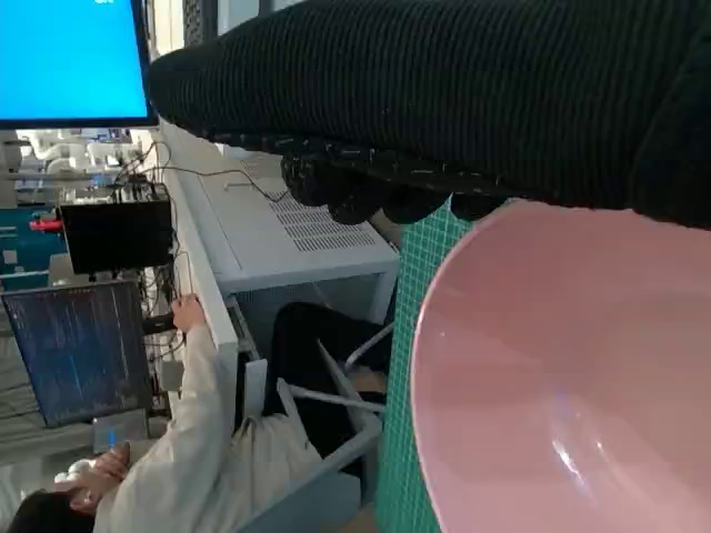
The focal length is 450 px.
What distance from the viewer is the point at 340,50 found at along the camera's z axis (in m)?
0.064

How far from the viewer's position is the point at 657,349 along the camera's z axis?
14.0 cm

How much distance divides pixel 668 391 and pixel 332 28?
14.8 centimetres

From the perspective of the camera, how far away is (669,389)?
5.52 inches

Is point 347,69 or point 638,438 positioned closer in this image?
point 347,69

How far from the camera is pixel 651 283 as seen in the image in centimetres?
13.3

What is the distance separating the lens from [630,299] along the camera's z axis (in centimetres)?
14.1

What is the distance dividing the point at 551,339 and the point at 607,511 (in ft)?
0.204

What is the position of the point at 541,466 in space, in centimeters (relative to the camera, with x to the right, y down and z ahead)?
(7.1, 7.7, 17.0)

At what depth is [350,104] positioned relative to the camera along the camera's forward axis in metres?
0.066

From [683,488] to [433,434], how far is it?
0.080 m

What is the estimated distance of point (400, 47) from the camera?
60 millimetres

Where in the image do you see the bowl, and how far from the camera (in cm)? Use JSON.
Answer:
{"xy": [567, 379], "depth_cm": 16.7}

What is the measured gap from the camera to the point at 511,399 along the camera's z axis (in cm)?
17.3

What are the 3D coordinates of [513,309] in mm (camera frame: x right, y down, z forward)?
(58, 16, 163)

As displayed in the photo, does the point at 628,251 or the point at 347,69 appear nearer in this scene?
the point at 347,69

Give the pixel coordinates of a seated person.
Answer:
(212, 445)
